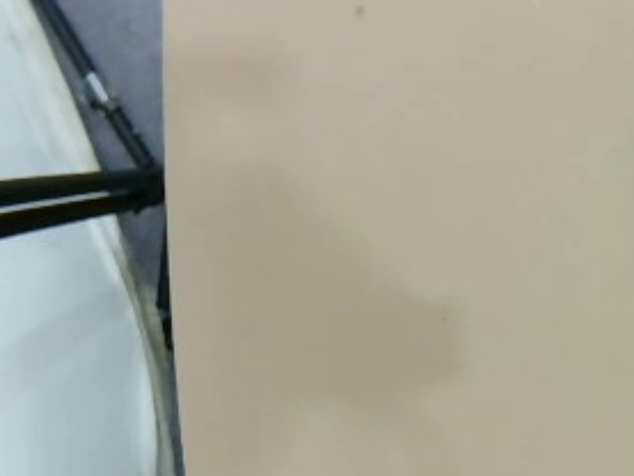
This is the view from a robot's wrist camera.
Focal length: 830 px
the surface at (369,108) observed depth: 30.9 centimeters.
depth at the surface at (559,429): 31.2 centimeters.
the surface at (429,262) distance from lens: 31.2 centimeters.
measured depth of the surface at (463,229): 30.9 centimeters.
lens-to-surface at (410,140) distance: 30.9 centimeters.
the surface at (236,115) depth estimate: 31.6 centimeters.
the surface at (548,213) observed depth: 30.4 centimeters.
